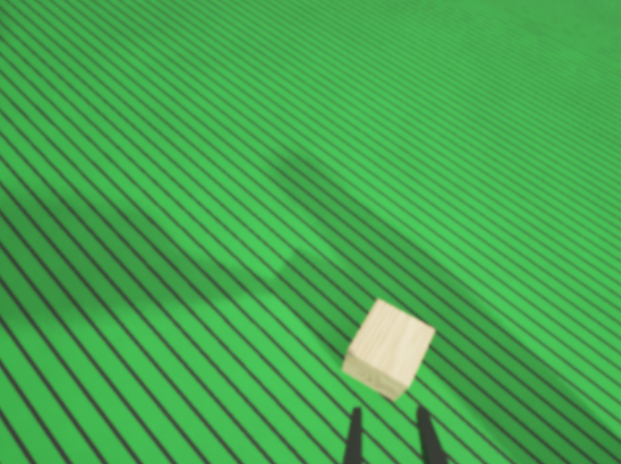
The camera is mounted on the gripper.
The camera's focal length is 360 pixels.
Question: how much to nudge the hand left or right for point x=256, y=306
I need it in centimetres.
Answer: That's 5.9cm to the left.

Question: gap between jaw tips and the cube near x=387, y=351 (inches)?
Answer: Distance is 1.1in.

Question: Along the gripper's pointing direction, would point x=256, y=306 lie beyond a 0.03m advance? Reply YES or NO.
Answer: YES

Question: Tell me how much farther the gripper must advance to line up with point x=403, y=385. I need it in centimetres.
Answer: Around 1.9cm forward.

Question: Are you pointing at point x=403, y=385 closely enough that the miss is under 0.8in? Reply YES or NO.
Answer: YES

